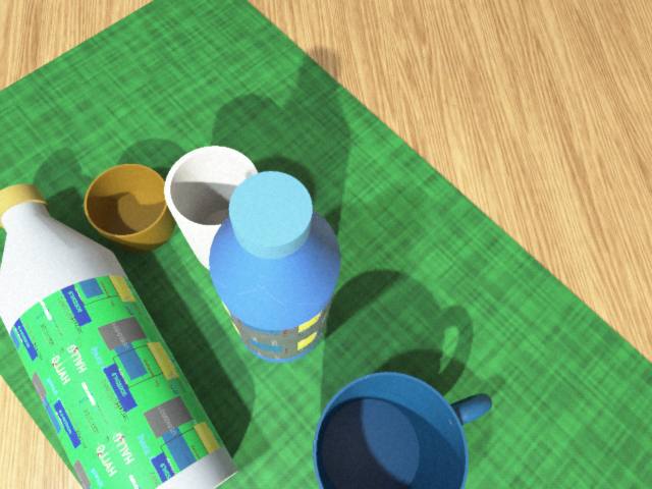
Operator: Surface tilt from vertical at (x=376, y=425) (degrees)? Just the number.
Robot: 90
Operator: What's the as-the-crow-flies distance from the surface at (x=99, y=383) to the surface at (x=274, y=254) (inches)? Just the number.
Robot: 5.4
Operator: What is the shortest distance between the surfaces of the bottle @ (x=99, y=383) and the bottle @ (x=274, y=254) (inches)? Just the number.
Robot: 1.5
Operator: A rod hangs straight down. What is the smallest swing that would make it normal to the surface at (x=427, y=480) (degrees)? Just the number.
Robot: 82
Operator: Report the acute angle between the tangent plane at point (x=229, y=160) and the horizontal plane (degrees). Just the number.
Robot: 90
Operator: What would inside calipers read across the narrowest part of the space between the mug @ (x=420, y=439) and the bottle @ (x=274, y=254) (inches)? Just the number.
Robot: 1.3
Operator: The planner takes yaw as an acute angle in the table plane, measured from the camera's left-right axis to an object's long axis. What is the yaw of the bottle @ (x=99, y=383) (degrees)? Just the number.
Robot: 56
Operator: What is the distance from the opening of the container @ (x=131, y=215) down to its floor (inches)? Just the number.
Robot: 1.3
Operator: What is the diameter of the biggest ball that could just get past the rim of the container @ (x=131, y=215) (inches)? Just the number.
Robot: 2.0
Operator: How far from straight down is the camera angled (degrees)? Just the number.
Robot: 21
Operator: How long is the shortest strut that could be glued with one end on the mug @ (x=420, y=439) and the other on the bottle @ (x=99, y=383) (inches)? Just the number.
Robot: 1.6
